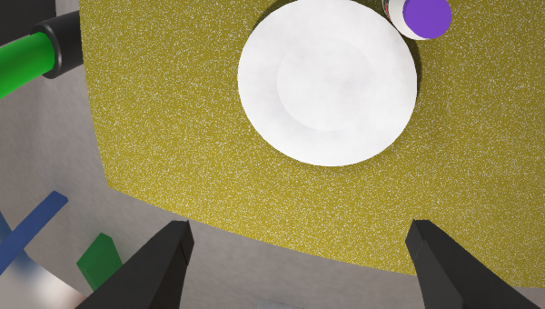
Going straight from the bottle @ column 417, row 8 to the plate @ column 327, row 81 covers 0.138 metres.
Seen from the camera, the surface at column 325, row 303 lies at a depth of 2.030 metres.
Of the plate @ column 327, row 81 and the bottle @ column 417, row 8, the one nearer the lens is the bottle.
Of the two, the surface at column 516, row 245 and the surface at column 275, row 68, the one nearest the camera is the surface at column 275, row 68.
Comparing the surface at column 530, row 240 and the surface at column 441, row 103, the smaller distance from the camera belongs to the surface at column 441, row 103.
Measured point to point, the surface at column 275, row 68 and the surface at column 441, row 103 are 0.172 metres apart.
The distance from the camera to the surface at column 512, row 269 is 0.364 metres.
